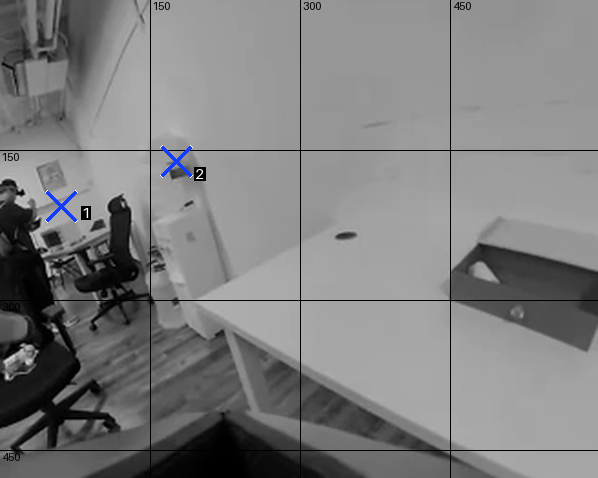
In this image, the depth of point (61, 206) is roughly 3.78 m.
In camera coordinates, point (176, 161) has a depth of 1.49 m.
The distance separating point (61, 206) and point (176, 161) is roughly 4.17 m.
